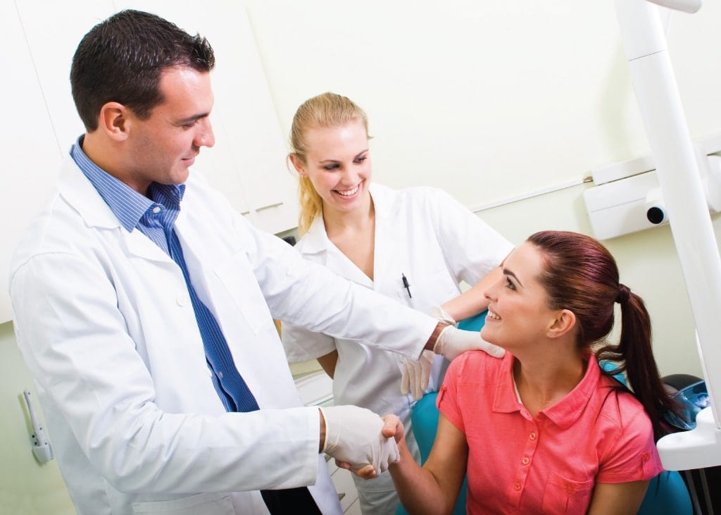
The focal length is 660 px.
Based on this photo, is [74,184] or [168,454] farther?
[74,184]

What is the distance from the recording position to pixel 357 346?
5.36 ft

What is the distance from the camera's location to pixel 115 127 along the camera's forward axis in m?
1.13

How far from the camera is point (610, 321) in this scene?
1256 mm

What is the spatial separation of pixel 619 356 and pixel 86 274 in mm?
968

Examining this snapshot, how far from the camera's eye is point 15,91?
159cm

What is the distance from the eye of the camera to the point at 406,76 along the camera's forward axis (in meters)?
2.42

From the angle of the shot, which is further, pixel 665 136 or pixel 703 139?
pixel 703 139

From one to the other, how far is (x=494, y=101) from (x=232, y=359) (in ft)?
4.85

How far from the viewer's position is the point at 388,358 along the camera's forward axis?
5.36 ft

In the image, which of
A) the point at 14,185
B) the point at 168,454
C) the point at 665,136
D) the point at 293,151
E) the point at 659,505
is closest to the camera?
the point at 665,136

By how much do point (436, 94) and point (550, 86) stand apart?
1.30ft

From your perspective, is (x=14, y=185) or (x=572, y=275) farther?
(x=14, y=185)

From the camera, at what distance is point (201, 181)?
5.06 ft

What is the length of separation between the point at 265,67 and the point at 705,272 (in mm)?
2173

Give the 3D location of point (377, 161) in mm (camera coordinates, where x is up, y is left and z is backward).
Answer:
(367, -64, -2539)

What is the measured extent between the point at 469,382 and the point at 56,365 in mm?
780

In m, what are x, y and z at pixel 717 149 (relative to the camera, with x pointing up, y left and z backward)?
(0.33, -1.08, -2.00)

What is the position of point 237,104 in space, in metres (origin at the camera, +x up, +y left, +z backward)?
(0.55, 0.44, -2.38)

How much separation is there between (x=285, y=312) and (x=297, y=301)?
0.15 feet

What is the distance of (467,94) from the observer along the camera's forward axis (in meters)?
2.35

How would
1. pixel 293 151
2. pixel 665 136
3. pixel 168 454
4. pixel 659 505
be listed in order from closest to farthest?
pixel 665 136 → pixel 168 454 → pixel 659 505 → pixel 293 151

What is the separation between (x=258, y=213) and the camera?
2.37 m
